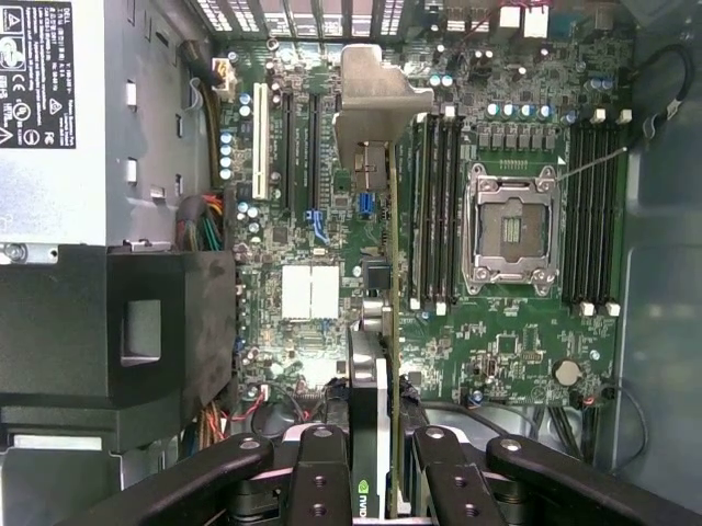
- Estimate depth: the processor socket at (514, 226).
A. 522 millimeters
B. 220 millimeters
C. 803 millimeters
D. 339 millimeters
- D. 339 millimeters
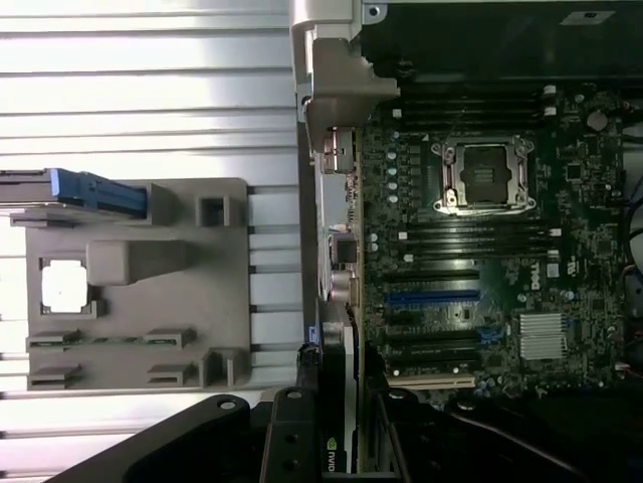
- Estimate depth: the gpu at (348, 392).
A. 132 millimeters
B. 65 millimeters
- A. 132 millimeters
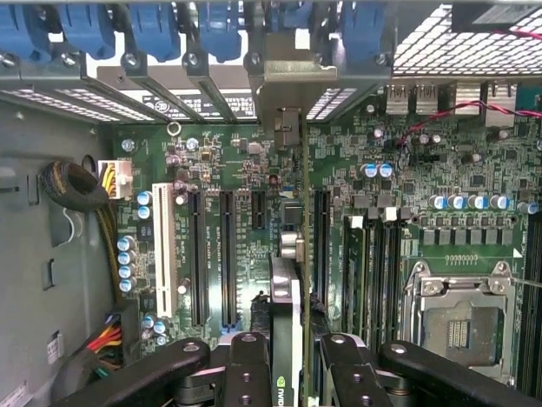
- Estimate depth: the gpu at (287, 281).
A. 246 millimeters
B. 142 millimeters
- B. 142 millimeters
